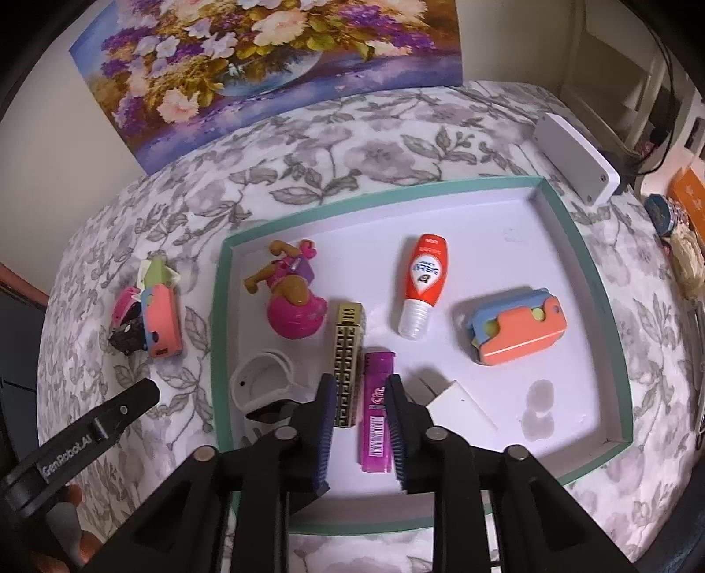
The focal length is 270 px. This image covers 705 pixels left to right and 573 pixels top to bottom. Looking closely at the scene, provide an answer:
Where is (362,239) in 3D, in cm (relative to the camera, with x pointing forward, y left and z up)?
(21.6, -0.4, 5.8)

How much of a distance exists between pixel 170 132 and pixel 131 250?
219mm

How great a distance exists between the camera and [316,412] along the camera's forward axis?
90 millimetres

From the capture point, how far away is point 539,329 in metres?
0.147

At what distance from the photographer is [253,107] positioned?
31.0cm

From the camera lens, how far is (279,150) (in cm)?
28.5

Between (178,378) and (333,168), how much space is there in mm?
263

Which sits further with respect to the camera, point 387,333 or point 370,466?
point 387,333

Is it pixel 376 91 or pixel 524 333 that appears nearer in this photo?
pixel 524 333

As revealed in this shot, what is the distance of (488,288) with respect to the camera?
0.184 metres

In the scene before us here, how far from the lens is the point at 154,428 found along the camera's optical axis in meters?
0.200

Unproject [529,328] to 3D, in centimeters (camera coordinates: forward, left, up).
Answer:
(14.9, -11.1, -1.2)

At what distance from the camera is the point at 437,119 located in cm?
26.1

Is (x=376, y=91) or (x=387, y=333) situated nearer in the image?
(x=387, y=333)

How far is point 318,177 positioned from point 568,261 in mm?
251

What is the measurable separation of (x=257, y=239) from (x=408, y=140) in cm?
19.2

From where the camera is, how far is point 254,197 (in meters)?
0.265

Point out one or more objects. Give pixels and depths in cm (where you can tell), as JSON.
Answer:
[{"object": "white box", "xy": [577, 159]}, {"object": "flower painting", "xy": [264, 66]}, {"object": "white card", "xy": [458, 405], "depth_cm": 13.9}, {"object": "white cup", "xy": [264, 383], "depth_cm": 19.2}, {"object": "purple lighter", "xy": [377, 423], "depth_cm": 15.9}, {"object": "toy dog", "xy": [290, 300], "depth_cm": 16.7}]
